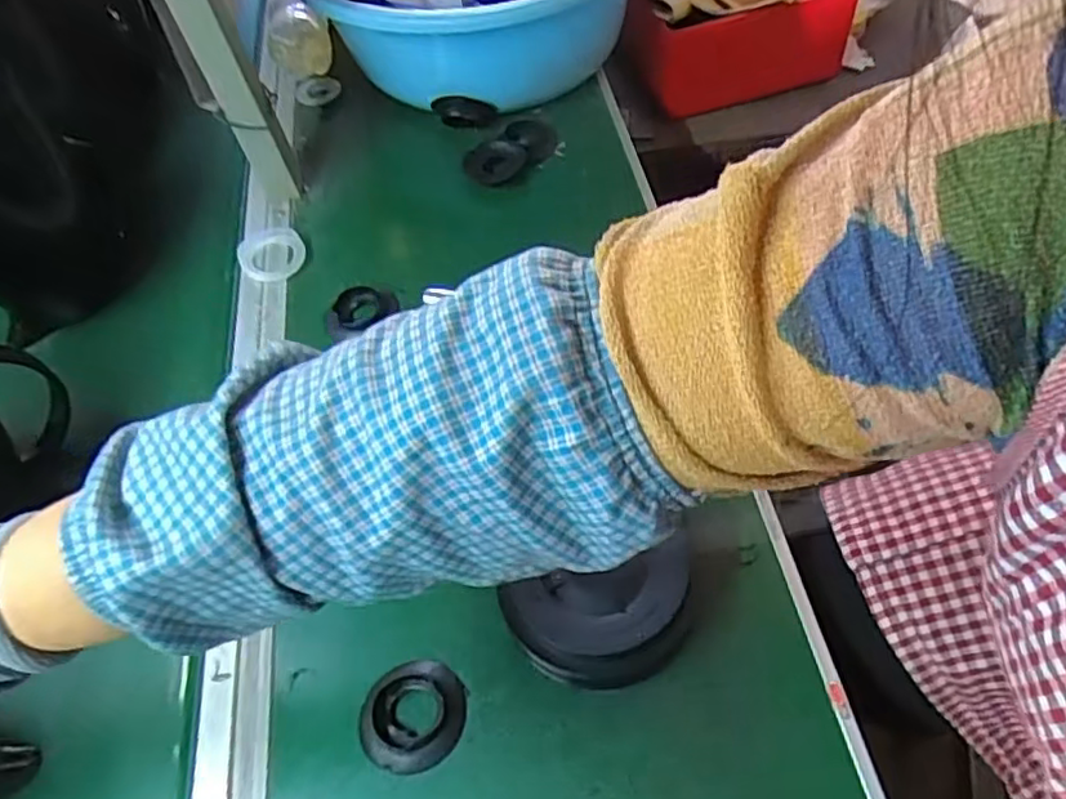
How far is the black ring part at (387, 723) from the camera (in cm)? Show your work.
Endpoints: (415, 660), (414, 775)
Real size ~ 6.8 cm
Size in the image = sqrt((415 - 414)**2 + (775 - 660)**2) = 115 px
Focal length ~ 750 px
Depth = focal length * real size / size in the image = 750 * 6.8 / 115 = 44.3 cm
